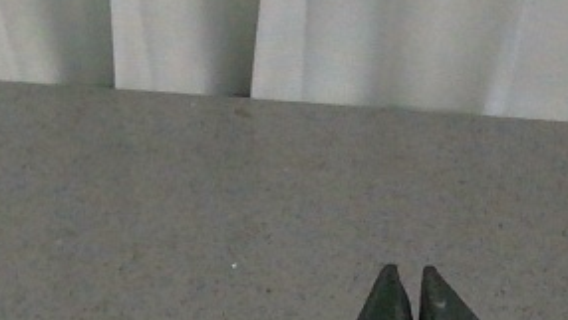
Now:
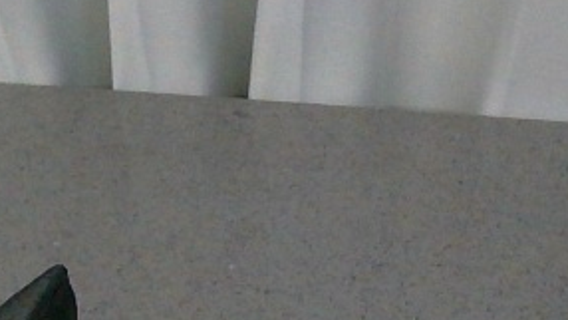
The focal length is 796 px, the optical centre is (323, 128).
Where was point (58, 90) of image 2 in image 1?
[60, 88]
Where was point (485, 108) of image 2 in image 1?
[487, 108]
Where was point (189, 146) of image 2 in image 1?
[191, 144]
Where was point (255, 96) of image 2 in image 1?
[256, 95]
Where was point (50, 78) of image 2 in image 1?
[52, 76]
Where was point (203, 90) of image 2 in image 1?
[205, 89]
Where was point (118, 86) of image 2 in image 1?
[120, 85]
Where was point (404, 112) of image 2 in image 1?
[405, 111]
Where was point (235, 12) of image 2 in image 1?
[237, 11]
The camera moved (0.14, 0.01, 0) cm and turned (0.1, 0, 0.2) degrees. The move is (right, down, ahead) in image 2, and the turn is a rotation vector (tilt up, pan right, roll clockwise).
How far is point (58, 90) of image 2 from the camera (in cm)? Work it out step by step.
In image 1: (60, 88)
Lens distortion: small
Corrected for the turn = (60, 88) rotated by (-0.1, 0, -0.2) degrees = (60, 90)
Shift in x = 60 - 58 = 2 px, too small to triangulate
Depth by eye ≈ 69.3 cm
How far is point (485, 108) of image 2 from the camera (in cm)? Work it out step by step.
In image 1: (487, 108)
Lens distortion: small
Corrected for the turn = (487, 108) rotated by (-0.1, 0, -0.2) degrees = (487, 109)
Shift in x = 487 - 485 = 2 px, too small to triangulate
Depth by eye ≈ 67.7 cm
